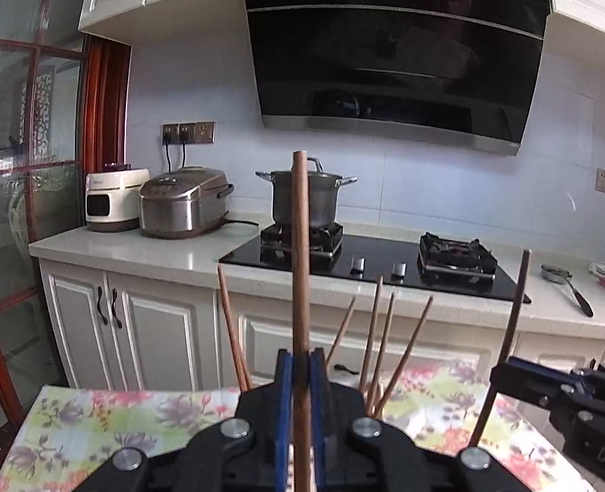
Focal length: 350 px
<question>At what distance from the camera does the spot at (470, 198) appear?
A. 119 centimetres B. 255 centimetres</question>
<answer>A</answer>
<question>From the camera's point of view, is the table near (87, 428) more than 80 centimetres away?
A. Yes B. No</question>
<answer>B</answer>
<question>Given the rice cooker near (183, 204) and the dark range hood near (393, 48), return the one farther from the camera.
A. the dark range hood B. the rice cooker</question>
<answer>B</answer>
